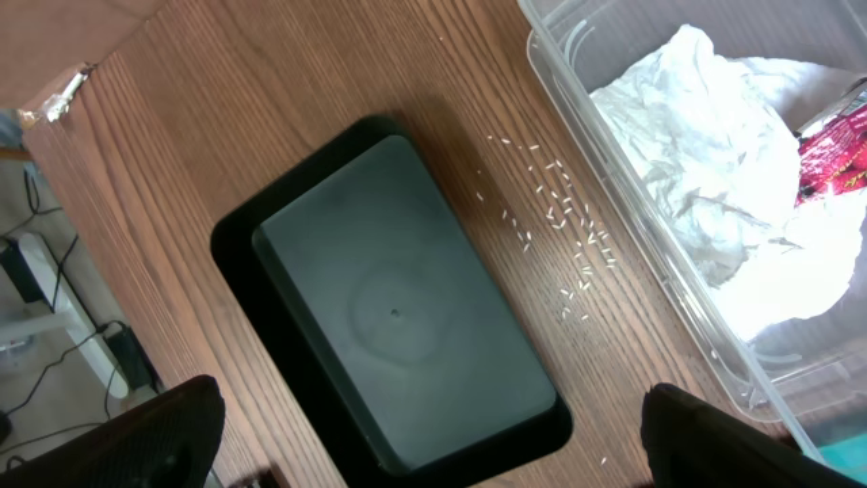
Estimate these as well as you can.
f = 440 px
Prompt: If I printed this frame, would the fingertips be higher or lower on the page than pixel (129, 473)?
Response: The fingertips are higher in the frame.

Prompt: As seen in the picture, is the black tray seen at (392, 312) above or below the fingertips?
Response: In the picture, the black tray seen at (392, 312) is above the fingertips.

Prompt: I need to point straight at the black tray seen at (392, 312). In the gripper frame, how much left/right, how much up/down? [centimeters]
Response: It's 3.5cm left and 13.9cm down in the gripper's frame.

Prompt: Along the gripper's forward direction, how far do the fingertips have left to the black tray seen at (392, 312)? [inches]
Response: Around 9.2in forward.

